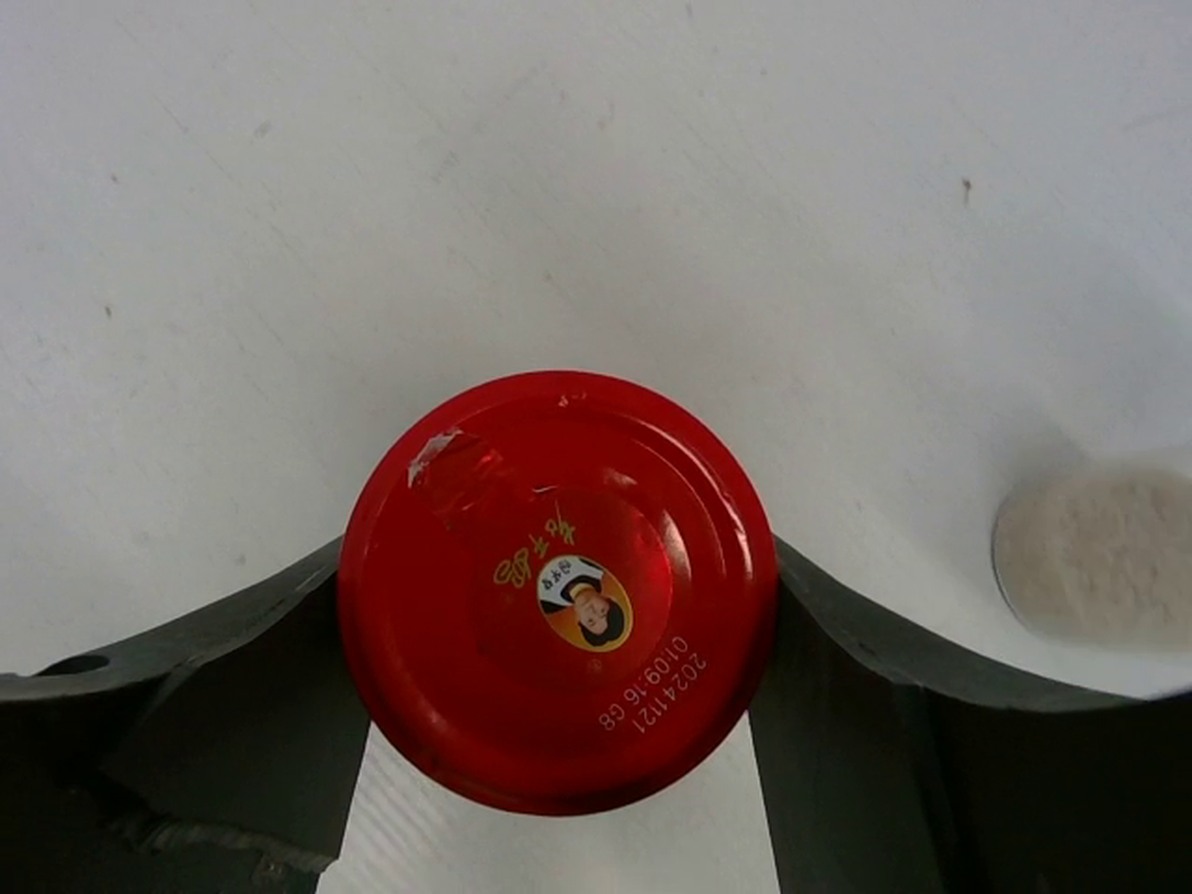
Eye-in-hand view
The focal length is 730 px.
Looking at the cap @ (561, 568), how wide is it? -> 6.3 centimetres
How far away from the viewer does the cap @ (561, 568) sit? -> 10.4 centimetres
